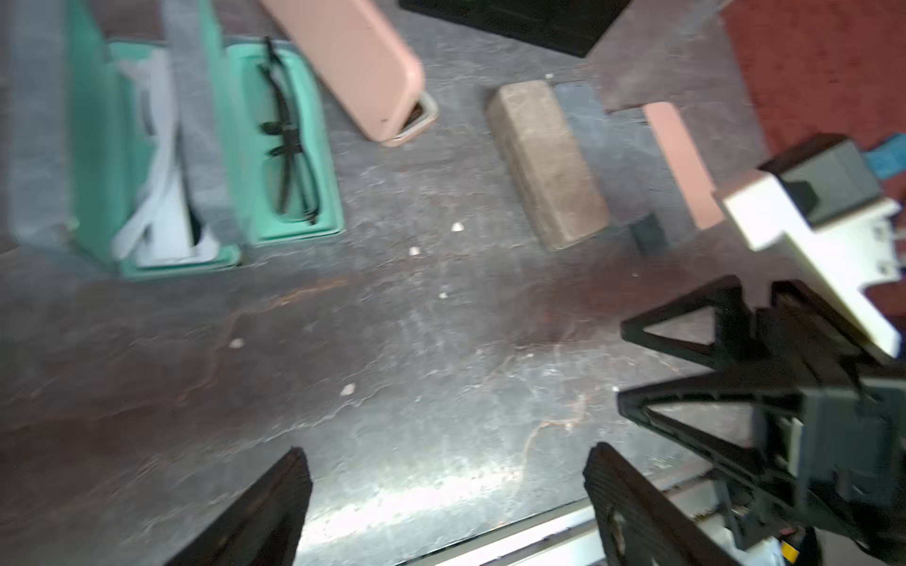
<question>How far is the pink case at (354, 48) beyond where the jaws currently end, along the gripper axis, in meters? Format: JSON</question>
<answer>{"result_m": 0.216}</answer>
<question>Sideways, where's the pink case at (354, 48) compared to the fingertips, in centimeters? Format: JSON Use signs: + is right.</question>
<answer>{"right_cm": -6.9}</answer>
